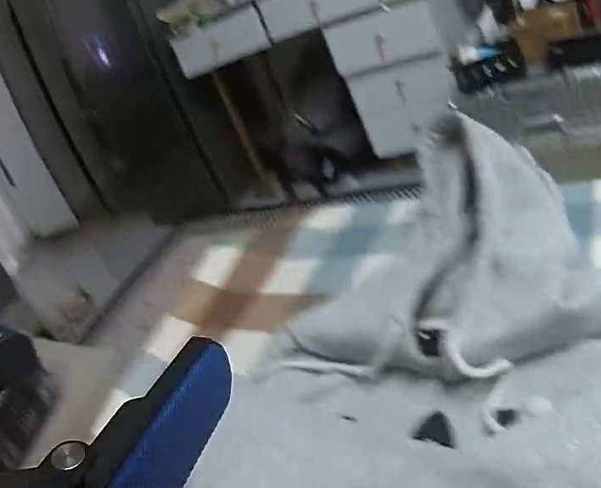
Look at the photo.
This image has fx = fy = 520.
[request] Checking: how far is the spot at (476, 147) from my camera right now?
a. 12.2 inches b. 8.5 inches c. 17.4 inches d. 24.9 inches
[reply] c. 17.4 inches
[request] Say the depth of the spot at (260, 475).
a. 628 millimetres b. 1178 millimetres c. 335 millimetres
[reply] c. 335 millimetres
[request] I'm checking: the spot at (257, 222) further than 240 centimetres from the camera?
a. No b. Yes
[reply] a. No
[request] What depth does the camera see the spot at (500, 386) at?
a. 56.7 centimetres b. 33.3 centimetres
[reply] b. 33.3 centimetres
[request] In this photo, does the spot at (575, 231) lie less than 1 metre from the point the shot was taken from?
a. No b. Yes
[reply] b. Yes
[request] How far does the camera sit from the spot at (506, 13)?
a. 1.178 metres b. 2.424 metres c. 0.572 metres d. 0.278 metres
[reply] a. 1.178 metres
